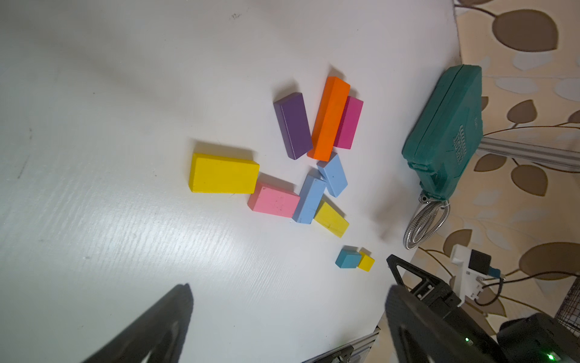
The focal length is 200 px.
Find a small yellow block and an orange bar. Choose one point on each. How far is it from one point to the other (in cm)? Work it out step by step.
Small yellow block: at (218, 174), depth ≈ 18.0 cm
Orange bar: at (337, 88), depth ≈ 22.9 cm
Offset across the image ≈ 14.9 cm
Depth offset = 22.9 - 18.0 = 4.9 cm
Straight-line distance = √(offset across the image² + depth offset²) = √(14.9² + 4.9²) = 15.7 cm
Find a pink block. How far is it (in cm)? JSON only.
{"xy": [351, 115], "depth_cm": 25.6}
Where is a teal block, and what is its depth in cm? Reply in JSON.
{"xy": [349, 257], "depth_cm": 38.0}
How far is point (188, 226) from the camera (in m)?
0.195
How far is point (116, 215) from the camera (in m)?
0.158
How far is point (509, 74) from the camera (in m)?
0.434
